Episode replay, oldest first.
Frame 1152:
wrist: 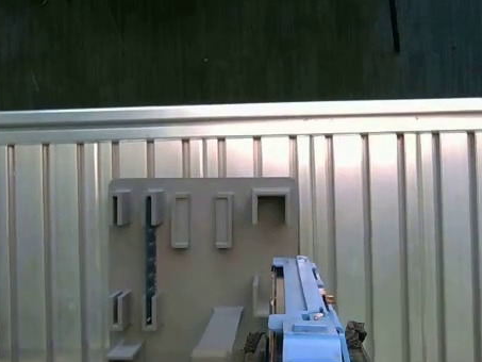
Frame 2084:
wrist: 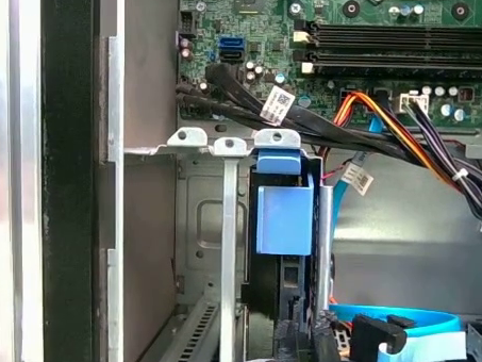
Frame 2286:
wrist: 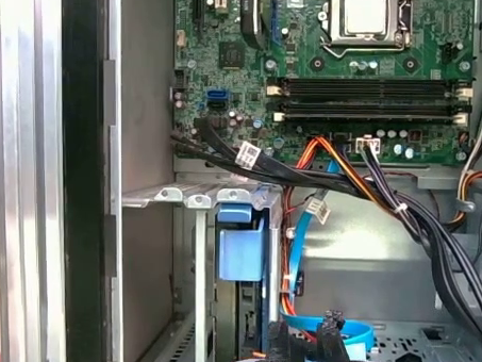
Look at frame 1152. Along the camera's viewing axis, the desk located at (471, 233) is 18 inches out.
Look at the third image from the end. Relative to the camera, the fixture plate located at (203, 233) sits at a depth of 18 inches.
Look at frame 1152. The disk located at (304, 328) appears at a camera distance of 5 inches.
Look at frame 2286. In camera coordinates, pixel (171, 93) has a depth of 13 inches.
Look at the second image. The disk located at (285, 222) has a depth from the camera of 6 inches.
